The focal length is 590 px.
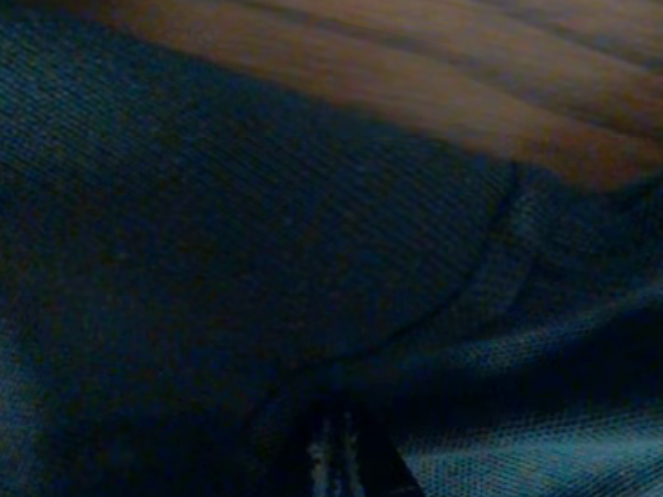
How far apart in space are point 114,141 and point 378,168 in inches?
1.44

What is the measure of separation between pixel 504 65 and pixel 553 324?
4.1 centimetres

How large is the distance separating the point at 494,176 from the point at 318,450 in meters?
0.047

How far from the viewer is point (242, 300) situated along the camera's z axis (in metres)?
0.088

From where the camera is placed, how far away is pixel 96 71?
0.077 meters

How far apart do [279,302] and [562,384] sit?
0.048 m

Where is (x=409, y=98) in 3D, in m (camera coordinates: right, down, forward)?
(0.011, -0.022, 0.086)

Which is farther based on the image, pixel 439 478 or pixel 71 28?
pixel 439 478

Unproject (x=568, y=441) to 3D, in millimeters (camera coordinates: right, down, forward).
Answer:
(38, 31, 95)

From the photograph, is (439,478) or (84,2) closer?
(84,2)

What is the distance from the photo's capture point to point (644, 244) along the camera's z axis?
0.091 m

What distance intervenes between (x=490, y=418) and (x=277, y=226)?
0.047 metres

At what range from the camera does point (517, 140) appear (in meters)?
0.089

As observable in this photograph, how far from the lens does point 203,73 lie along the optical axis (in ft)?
0.263

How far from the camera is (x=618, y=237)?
0.091 metres

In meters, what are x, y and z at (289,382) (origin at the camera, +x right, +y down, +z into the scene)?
(-0.007, 0.021, 0.094)

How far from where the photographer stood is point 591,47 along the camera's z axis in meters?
0.087

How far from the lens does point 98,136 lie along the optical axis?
0.079m

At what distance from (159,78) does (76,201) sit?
21mm

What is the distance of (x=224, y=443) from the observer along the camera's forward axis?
0.096 metres
